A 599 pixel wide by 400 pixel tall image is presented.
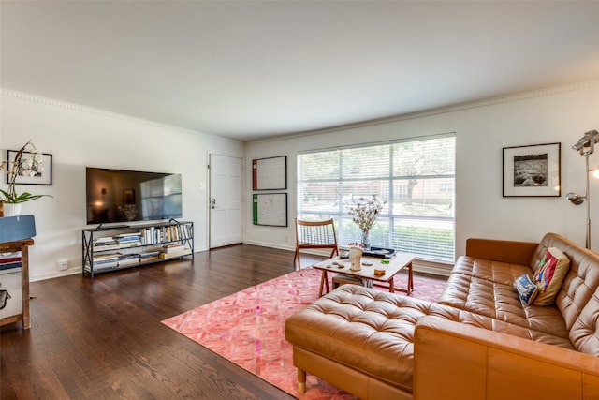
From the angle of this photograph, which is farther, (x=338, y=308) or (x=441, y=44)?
(x=441, y=44)

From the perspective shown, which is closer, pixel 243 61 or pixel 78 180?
pixel 243 61

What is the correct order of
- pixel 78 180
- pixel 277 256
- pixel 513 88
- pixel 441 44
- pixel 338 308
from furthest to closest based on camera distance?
pixel 277 256 → pixel 78 180 → pixel 513 88 → pixel 441 44 → pixel 338 308

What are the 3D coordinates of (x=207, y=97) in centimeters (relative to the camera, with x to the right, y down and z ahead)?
(-117, -129, 338)

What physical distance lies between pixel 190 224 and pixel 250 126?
2.04 metres

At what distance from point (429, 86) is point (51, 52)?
3.73 m

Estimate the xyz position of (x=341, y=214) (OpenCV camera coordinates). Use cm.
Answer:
(75, 27, 482)

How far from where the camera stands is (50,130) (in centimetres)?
352

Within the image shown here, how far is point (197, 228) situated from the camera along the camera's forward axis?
5.17m

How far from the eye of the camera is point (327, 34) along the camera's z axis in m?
2.08

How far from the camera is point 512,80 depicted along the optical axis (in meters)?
2.89

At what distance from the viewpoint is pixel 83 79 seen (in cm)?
287

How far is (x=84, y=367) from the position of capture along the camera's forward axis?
5.73ft

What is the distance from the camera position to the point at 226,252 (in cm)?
512

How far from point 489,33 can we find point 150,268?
15.9 ft

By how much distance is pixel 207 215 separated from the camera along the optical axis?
5344 millimetres

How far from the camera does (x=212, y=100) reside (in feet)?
11.4

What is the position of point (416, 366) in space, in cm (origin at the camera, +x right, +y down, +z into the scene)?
(47, 67, 107)

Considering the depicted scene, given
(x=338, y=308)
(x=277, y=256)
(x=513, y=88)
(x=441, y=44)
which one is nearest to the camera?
(x=338, y=308)

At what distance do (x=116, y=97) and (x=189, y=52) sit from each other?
1734 mm

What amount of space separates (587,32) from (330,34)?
197 cm

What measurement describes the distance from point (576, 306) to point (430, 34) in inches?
80.1

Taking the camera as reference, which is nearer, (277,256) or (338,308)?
(338,308)
